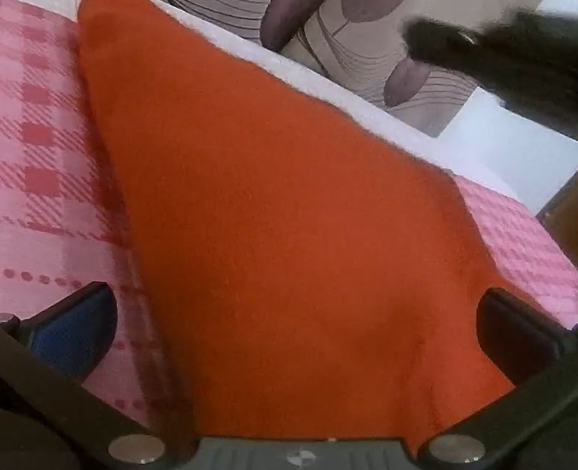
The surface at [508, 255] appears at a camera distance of 43.8 centimeters.
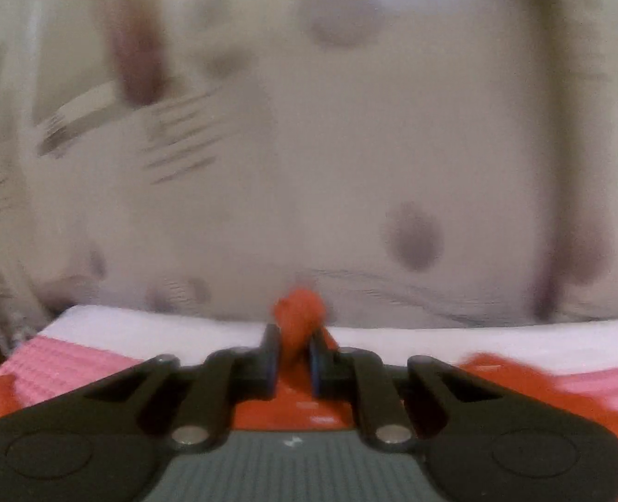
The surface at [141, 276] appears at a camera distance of 48.0 centimeters.
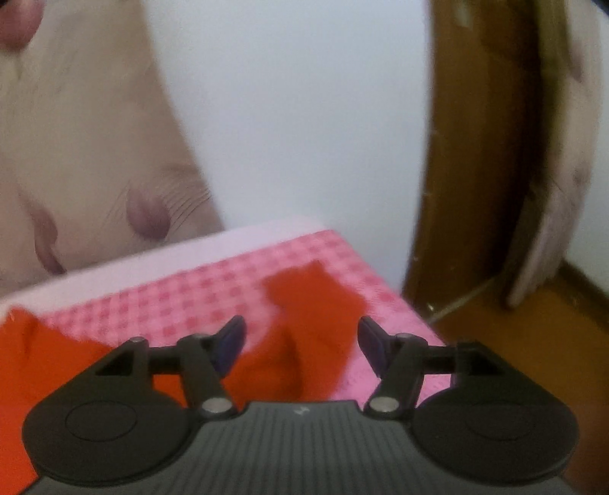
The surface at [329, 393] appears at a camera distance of 17.8 centimeters.
